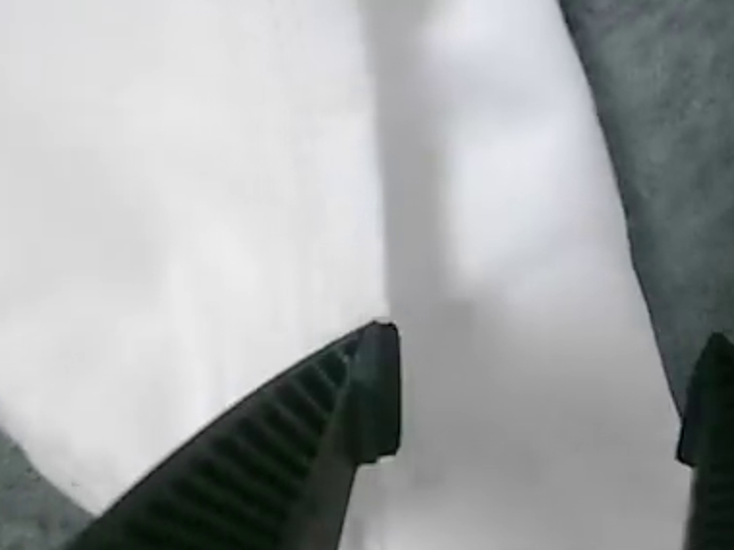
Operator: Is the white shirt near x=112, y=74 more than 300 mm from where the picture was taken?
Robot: Nope
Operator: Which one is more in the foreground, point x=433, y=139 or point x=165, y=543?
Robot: Looks like point x=165, y=543.
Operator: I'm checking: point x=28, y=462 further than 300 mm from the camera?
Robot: Nope
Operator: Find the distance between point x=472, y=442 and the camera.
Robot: Somewhere near 175 mm.
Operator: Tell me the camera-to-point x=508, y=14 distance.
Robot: It's about 145 mm away.
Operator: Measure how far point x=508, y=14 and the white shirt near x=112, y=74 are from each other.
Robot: 66 mm
